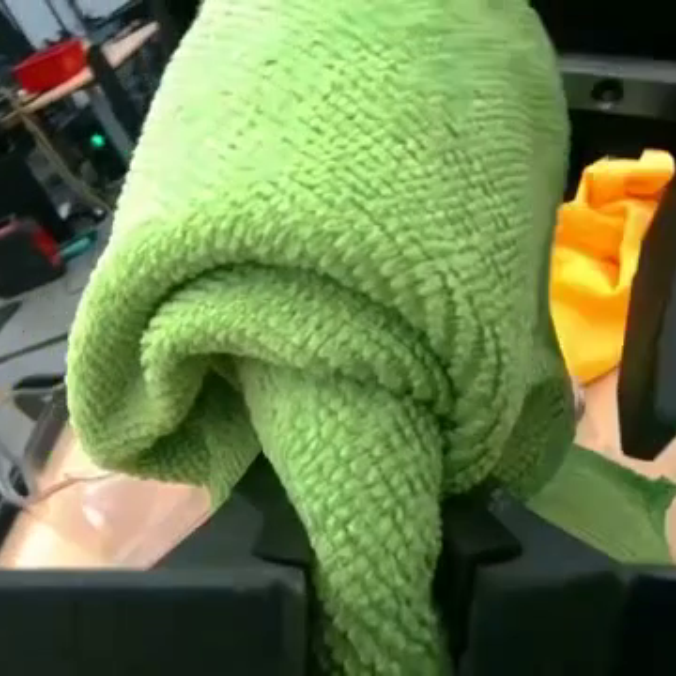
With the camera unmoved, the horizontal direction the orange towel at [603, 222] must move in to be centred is left.
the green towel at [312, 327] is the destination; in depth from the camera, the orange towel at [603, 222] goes closer
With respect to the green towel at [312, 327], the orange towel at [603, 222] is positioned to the right in the frame.
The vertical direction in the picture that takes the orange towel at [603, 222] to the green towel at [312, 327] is down.
